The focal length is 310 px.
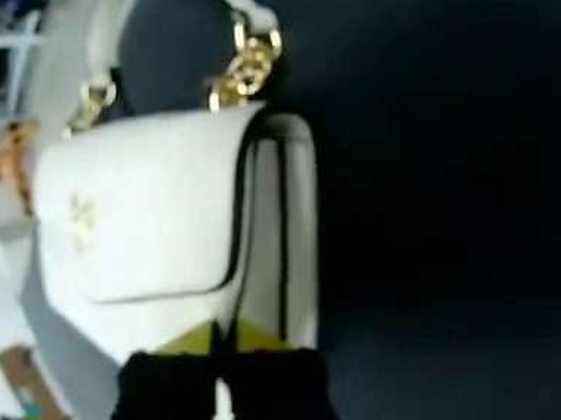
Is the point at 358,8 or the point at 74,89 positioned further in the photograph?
the point at 74,89

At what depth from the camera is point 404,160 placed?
0.362 feet

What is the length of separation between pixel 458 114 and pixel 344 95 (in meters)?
0.045

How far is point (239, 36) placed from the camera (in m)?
0.125

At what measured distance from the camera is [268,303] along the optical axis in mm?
127

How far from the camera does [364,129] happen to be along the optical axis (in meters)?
0.115

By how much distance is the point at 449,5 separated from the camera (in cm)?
8.4

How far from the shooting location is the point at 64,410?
1660mm

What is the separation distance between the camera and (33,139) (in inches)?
91.57

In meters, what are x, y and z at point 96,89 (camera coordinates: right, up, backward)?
(-0.137, 0.093, -0.198)

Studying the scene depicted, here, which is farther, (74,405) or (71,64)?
(71,64)

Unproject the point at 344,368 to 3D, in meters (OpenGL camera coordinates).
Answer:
(0.035, -0.079, -0.143)

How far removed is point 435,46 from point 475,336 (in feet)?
0.367

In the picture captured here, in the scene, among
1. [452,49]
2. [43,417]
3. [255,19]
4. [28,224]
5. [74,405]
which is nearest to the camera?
[452,49]

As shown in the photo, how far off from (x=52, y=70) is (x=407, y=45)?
8.986 ft

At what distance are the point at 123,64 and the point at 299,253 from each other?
0.173 metres

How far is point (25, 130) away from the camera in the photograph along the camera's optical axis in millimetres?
2250
